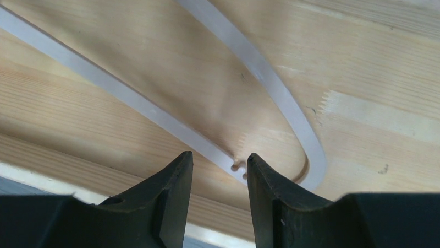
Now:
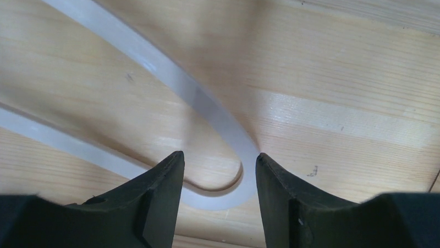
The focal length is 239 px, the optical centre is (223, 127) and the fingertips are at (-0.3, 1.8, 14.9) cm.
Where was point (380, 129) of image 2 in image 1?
out of view
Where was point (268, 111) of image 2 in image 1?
[349, 113]
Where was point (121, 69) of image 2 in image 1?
[237, 69]
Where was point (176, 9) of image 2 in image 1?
[290, 27]
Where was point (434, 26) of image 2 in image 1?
out of view
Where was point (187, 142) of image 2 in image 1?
[279, 133]
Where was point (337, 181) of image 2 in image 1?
[405, 180]
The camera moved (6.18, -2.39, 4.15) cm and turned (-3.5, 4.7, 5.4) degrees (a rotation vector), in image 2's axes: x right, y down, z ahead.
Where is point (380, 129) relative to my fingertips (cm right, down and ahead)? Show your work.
In image 1: out of view, so can't triangulate
Estimated depth ≈ 18.6 cm
Right of the camera ≈ 12.4 cm
Down from the camera ≈ 0.1 cm
From the fingertips = (right, down, depth) - fingertips = (12.4, 0.1, 18.6) - (-0.3, 1.8, 14.9) = (12.7, -1.7, 3.7) cm
Between the fingers? no
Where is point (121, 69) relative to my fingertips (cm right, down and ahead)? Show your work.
In image 1: (237, 69)
Lens distortion: small
Corrected for the turn = (237, 69) rotated by (3.5, -4.7, -5.4) degrees = (211, 53)
Disparity in x = 211 - 121 = 90 px
Pixels from centre = 211 - 223 = -12 px
Depth = (focal length · move right - pixels from centre · move ahead) / disparity = (239 · 6.18 - (-12) · 4.15) / 90 = (1477.02 - (-49.8)) / 90 = 1526.82 / 90 = 17.0 cm
Right of the camera = (x - centre x) · depth / focal length = (121 - 223) · 17.0 / 239 = -7.3 cm
Down from the camera = (y - centre y) · depth / focal length = (69 - 127) · 17.0 / 239 = -4.1 cm
From the fingertips = (right, down, depth) - fingertips = (-7.3, -4.1, 17.0) - (-0.3, 1.8, 14.9) = (-7.0, -5.9, 2.1) cm
Between the fingers? no
